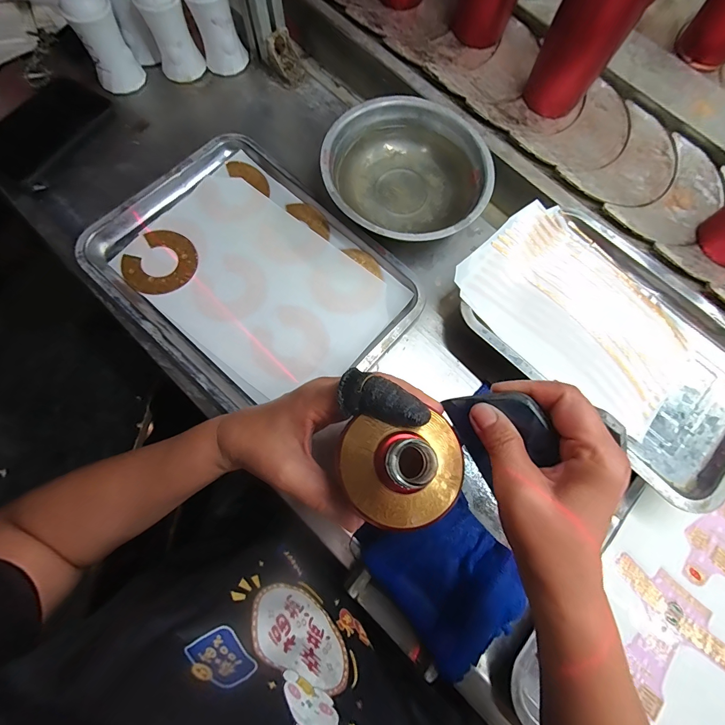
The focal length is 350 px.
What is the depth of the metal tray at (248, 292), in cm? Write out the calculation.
Edges: (179, 164), (371, 369)
Physical span: about 32.6 cm
Span in pixels = sqrt((371 - 179)^2 + (369 - 164)^2) = 281 px
Distance = focal length * physical span / span in pixels = 350 * 32.6 / 281 = 40.6 cm
